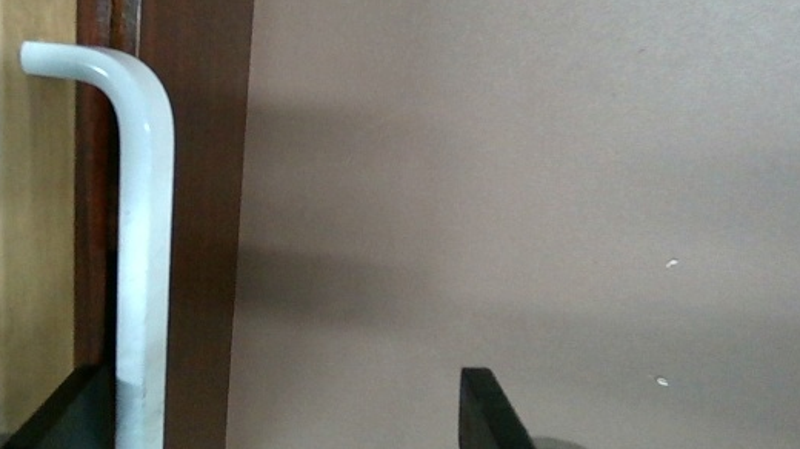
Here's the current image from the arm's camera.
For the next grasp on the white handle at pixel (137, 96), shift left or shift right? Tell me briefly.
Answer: To center on the white handle at pixel (137, 96), the arm must translate left.
